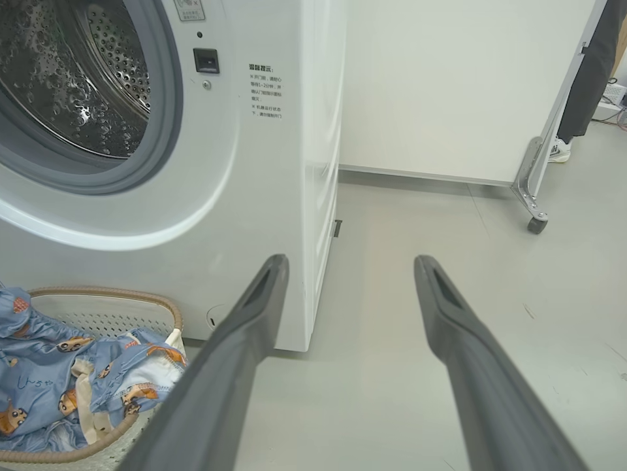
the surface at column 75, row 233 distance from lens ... 454 millimeters.
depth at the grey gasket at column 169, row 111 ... 348 millimeters.
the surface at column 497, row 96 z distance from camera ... 867 millimeters.
